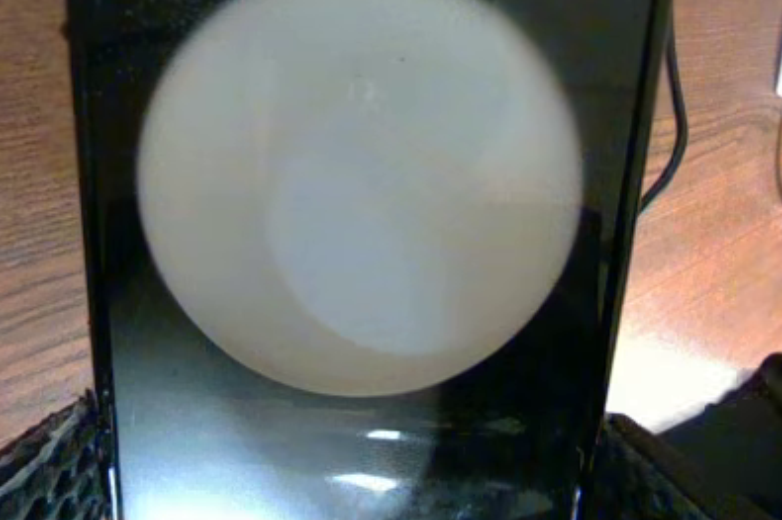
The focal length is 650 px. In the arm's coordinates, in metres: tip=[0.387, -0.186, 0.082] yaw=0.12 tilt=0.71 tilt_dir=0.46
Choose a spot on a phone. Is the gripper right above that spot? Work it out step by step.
Phone: pixel (357, 467)
Going straight down, the gripper lands at: (350, 446)
Offset right in the picture ≈ 0.002 m
Offset up in the picture ≈ -0.004 m
Picture right, in the arm's axes = (cos(yaw), sin(yaw)) = (cos(0.12), sin(0.12)) = (0.993, 0.120)
Picture up, in the arm's axes = (-sin(yaw), cos(yaw)) = (-0.120, 0.993)
Move = offset right × picture right + offset up × picture up = 0.002 × (0.993, 0.120) + (-0.004) × (-0.120, 0.993) = (0.002, -0.004) m
Target = tip + move = (0.387, -0.186) + (0.002, -0.004) = (0.389, -0.190) m
Length of the move = √(0.002² + (-0.004)²) = 0.004 m
Lined up (within 0.02 m)? 0.004 < 0.02, so yes
